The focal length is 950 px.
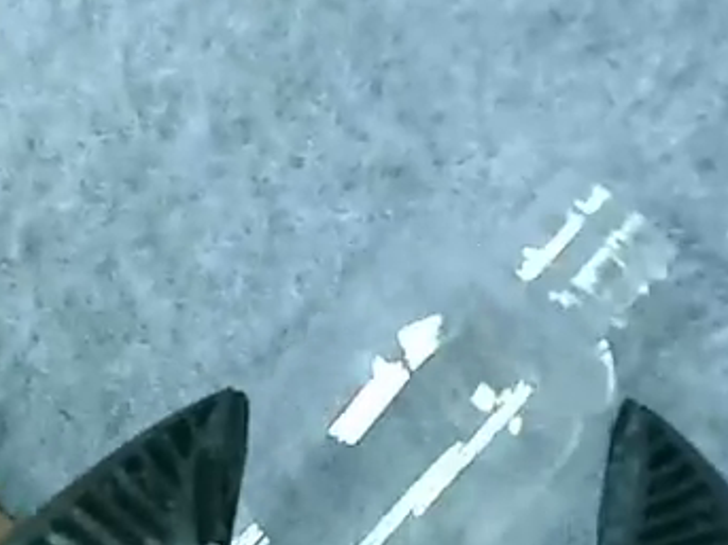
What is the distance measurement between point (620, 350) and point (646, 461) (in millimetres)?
29

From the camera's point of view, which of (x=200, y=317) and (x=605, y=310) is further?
(x=200, y=317)

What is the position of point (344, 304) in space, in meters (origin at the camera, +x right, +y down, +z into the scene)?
(-0.003, 0.005, 0.151)

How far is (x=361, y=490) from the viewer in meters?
0.153

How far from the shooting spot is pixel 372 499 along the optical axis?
0.153 m

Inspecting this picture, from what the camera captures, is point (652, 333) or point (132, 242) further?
point (132, 242)

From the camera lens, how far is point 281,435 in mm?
157

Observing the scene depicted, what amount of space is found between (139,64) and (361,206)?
0.047 meters

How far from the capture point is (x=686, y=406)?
0.448 feet

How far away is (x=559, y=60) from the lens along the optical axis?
138 mm

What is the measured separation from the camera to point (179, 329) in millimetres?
161

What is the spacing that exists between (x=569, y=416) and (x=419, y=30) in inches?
2.43

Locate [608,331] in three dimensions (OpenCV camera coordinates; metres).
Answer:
(0.035, 0.008, 0.139)

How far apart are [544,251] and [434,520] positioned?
0.149ft

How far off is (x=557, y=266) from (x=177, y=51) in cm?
7.1

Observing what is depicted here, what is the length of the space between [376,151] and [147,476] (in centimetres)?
6.4

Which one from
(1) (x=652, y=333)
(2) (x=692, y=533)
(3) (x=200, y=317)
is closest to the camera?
(2) (x=692, y=533)

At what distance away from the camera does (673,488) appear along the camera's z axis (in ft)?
0.351

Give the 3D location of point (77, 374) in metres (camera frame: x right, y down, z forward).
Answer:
(-0.051, 0.018, 0.169)

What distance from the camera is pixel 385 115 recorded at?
0.147 m

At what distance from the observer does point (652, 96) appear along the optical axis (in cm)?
13.4

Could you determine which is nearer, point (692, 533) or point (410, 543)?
point (692, 533)

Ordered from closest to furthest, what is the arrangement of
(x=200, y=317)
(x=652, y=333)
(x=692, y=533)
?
(x=692, y=533), (x=652, y=333), (x=200, y=317)
